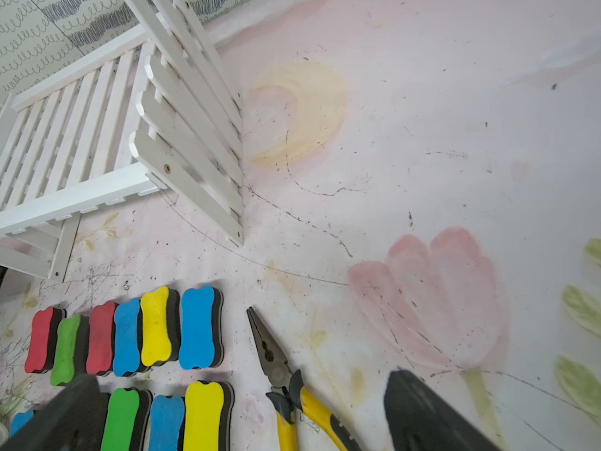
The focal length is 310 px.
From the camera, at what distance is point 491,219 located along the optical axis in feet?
0.92

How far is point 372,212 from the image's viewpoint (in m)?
0.31

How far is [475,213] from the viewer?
0.28 m

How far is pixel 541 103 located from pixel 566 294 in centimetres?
15.2

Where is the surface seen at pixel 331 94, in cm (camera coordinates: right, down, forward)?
(3.3, -14.5, 37.7)

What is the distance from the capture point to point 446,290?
26.9 centimetres

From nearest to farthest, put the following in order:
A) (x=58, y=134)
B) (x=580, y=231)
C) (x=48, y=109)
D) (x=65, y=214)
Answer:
(x=65, y=214), (x=580, y=231), (x=58, y=134), (x=48, y=109)

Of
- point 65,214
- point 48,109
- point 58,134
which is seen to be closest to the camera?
point 65,214

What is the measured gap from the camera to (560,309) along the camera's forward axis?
0.25 metres

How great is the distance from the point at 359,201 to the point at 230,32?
0.37 metres

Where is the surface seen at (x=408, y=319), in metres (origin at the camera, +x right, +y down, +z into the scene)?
(0.080, 0.067, 0.267)

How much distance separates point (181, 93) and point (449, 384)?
0.29 m

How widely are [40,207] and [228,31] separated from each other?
404mm

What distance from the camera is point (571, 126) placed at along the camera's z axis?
0.29 m

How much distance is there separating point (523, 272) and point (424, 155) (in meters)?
0.12

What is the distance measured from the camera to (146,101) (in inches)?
7.84

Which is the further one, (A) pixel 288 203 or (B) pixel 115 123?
(A) pixel 288 203

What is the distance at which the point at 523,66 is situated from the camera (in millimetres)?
323

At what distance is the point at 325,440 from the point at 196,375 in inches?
4.97

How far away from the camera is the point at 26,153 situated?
309 millimetres

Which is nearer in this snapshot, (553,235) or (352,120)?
(553,235)

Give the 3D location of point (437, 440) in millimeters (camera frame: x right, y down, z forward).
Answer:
(29, 44, 78)

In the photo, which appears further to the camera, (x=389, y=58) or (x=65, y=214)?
(x=389, y=58)
